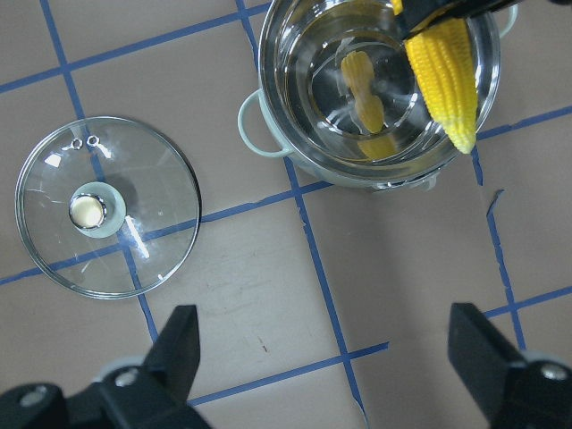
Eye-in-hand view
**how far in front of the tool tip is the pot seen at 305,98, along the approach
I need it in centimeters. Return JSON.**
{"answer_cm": 36.8}

